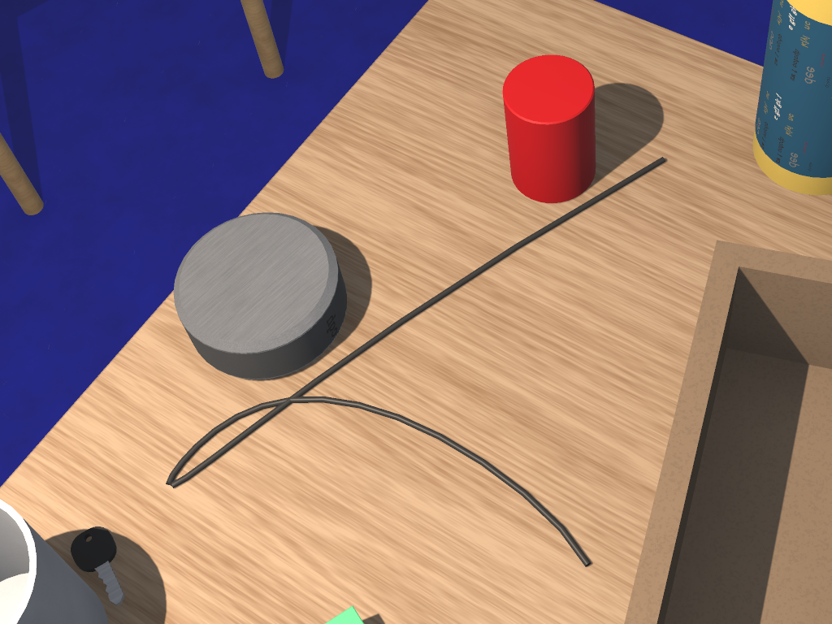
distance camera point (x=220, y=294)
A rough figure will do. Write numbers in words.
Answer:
twenty-six inches
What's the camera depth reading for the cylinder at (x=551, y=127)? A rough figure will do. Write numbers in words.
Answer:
twenty-five inches
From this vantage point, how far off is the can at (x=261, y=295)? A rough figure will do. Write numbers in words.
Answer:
twenty-six inches
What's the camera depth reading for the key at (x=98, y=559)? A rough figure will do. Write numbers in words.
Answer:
twenty-four inches
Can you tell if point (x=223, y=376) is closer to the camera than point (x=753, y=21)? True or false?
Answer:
true
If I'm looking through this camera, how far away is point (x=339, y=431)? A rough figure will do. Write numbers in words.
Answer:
twenty-five inches
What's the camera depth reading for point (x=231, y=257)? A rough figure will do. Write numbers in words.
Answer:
twenty-six inches
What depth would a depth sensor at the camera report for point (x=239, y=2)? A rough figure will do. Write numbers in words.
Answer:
seventy-five inches
